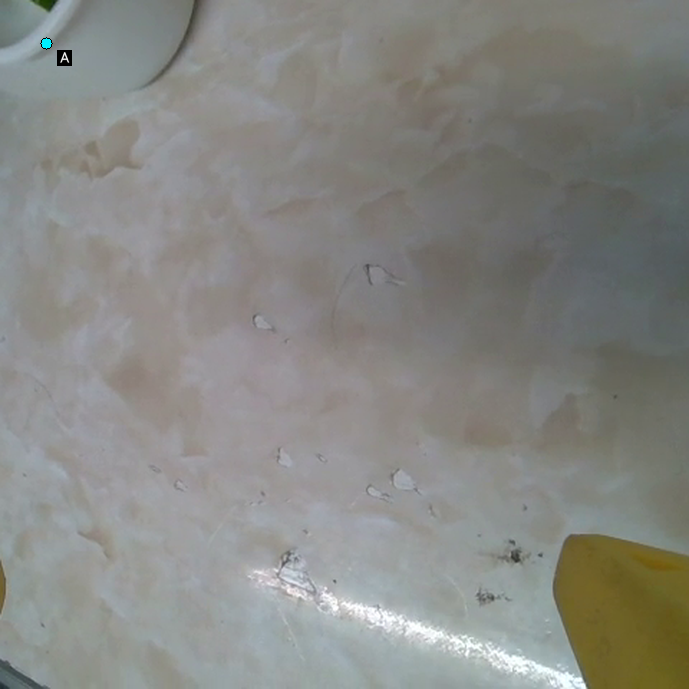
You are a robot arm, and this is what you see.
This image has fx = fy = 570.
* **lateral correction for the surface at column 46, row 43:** left
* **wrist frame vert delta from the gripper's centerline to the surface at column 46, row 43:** 3 inches up
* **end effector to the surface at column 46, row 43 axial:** 6 inches
